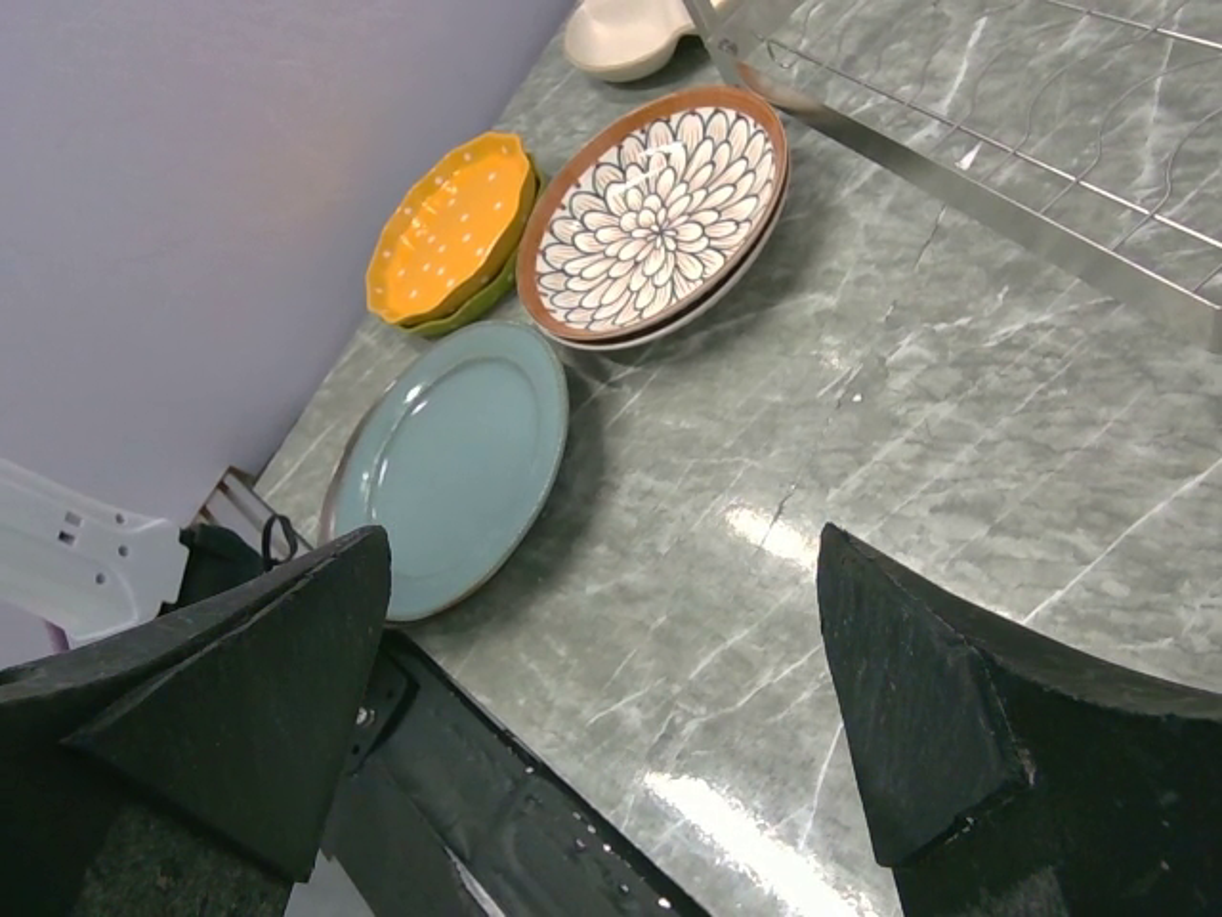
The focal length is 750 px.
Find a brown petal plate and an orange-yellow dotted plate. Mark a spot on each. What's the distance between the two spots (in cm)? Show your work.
Brown petal plate: at (655, 211), depth ≈ 53.3 cm
Orange-yellow dotted plate: at (455, 228), depth ≈ 66.5 cm
Difference in the image plane ≈ 17.5 cm
Depth difference = 66.5 − 53.3 = 13.2 cm
Distance = √(difference in the image plane² + depth difference²) = √(17.5² + 13.2²) = 21.9 cm
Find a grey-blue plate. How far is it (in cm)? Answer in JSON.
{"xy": [451, 463], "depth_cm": 53.3}
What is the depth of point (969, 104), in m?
0.451
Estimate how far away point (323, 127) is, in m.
0.702
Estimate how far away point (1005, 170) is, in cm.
41.7
